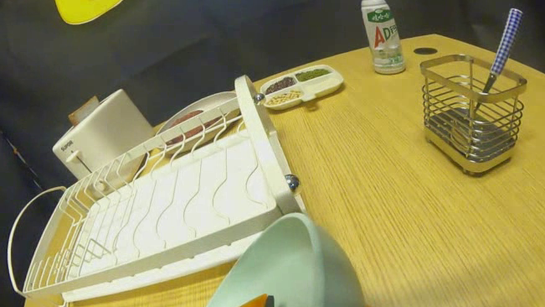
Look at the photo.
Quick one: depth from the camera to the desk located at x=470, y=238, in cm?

16.7 cm

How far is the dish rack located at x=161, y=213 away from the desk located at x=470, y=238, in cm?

36.0 cm

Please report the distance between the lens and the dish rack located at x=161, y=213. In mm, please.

346 mm

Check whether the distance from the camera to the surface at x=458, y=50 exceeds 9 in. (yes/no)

Yes

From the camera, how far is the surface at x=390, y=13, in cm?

38.4 cm

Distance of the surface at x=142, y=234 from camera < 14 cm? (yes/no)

No

